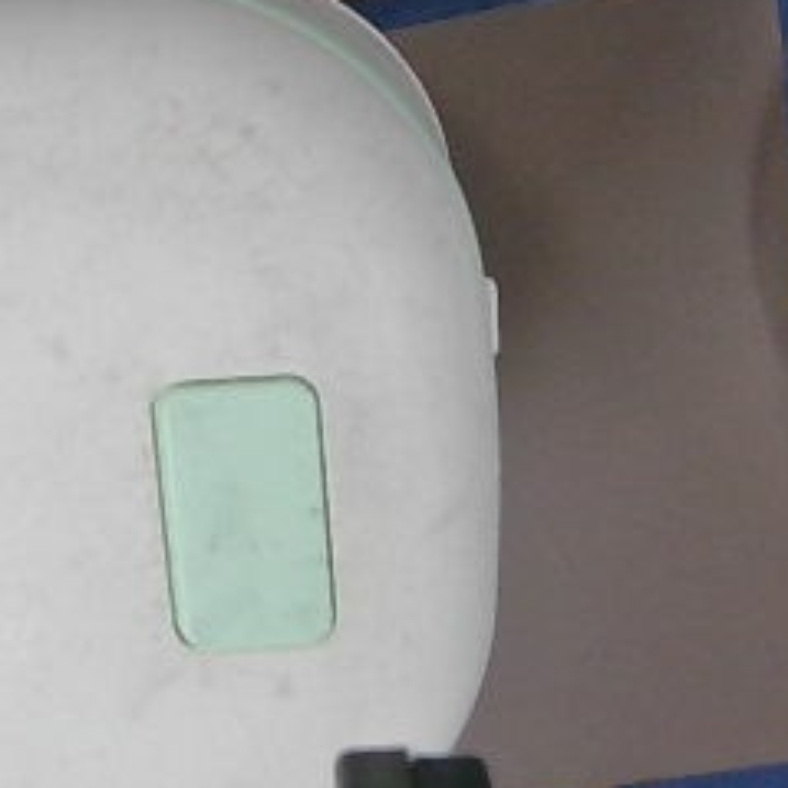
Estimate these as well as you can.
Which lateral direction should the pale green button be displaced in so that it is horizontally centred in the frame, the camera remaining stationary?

Right

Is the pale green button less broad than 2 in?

Yes

